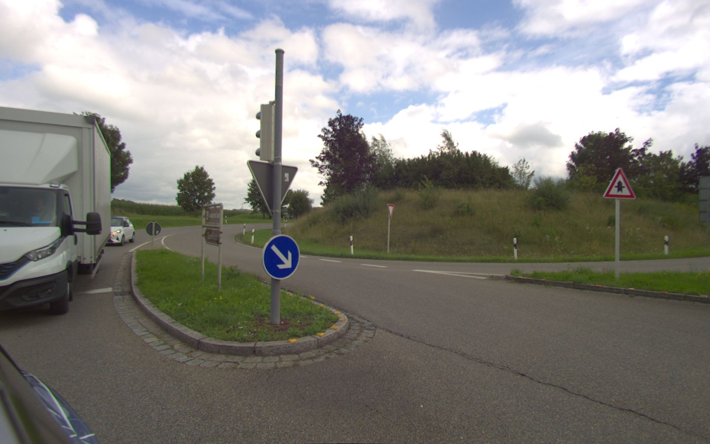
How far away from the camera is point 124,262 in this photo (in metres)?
13.4

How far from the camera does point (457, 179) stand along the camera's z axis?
3490 centimetres

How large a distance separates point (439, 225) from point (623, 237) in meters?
12.0

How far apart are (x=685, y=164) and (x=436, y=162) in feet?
128

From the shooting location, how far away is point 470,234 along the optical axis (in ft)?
74.3

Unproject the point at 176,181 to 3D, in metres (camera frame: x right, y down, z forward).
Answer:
(-27.53, -6.02, 58.73)

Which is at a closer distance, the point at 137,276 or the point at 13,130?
the point at 13,130

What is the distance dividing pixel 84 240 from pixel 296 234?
23.0 metres

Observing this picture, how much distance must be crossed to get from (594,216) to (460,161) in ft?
43.4

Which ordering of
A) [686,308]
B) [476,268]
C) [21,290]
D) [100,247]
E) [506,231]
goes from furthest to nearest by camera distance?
[506,231] > [476,268] > [100,247] > [686,308] > [21,290]

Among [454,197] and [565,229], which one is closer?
[565,229]

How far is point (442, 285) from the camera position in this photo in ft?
31.1

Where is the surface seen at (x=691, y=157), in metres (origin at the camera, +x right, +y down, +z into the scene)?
(38.19, -6.91, 41.18)

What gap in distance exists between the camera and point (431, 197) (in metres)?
26.1

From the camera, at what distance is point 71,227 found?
6663 millimetres

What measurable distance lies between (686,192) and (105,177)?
64.8m

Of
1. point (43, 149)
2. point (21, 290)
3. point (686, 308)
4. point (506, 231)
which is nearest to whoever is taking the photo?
point (21, 290)

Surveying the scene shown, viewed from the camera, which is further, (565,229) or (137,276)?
(565,229)

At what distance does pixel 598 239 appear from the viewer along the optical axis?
23.0m

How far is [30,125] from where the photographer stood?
726 cm

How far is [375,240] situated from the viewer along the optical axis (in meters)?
23.7

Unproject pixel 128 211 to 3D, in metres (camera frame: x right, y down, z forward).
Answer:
(-34.97, -1.49, 58.33)

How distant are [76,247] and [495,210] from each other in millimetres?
22987
